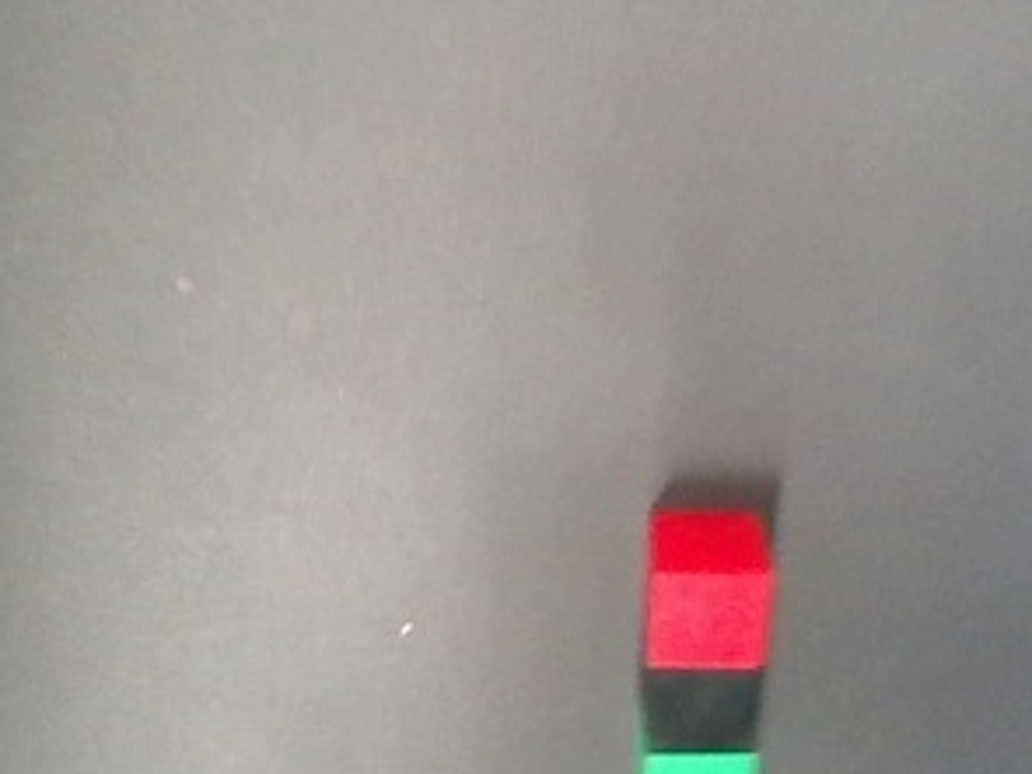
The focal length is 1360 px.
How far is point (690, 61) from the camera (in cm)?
36.8
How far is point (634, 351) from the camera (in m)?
0.40
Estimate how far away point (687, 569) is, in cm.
39.6
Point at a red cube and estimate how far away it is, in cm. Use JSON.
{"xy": [704, 555], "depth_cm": 40.2}
